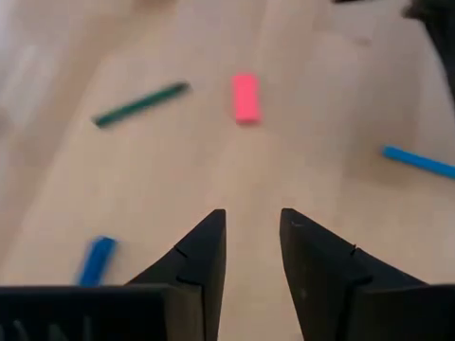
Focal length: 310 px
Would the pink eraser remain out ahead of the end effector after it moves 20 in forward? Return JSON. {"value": false}
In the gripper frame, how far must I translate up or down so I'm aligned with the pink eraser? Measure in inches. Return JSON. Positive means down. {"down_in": -1}
